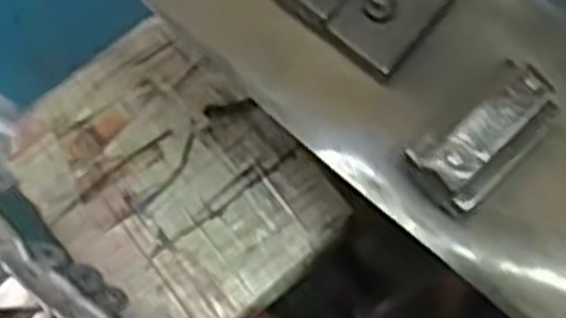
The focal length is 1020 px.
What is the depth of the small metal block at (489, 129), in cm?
49.0
